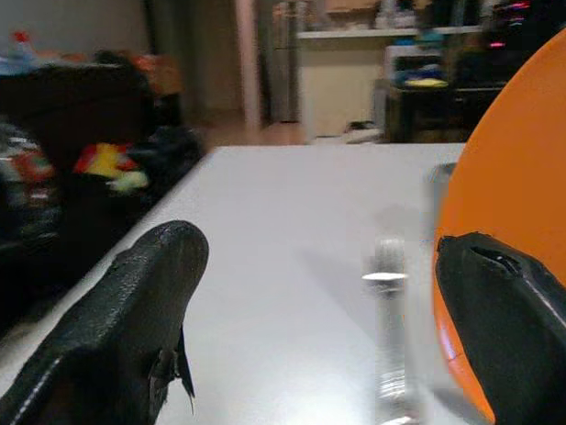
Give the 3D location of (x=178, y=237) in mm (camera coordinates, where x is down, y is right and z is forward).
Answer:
(6, -25, 89)

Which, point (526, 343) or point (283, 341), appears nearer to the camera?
point (526, 343)

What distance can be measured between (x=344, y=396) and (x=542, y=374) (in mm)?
215

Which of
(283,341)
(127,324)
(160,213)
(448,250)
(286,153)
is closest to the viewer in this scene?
(127,324)

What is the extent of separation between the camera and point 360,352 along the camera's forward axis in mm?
289

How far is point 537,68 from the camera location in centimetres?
18.7

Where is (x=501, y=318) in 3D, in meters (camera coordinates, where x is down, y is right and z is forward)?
(0.021, 0.044, 0.074)

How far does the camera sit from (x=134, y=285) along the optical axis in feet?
0.223

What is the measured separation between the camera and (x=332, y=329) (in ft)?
1.030

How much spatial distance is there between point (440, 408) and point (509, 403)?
0.200 meters

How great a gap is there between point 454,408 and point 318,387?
9.0 cm

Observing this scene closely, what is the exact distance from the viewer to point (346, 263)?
40.1 centimetres

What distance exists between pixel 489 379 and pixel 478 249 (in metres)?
0.028

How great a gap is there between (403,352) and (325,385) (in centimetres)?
6.8

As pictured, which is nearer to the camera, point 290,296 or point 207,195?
point 290,296

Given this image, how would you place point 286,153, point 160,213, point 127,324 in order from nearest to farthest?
1. point 127,324
2. point 160,213
3. point 286,153

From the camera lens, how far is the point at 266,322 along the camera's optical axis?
1.074 ft

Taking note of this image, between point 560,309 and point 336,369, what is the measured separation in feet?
0.769

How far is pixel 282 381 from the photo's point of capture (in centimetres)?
26.9

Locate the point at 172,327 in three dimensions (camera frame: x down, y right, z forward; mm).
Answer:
(25, -24, 82)

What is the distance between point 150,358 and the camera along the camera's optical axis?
0.235 feet

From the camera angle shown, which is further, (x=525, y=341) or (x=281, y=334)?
(x=281, y=334)

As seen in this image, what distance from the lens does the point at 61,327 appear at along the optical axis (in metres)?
0.061
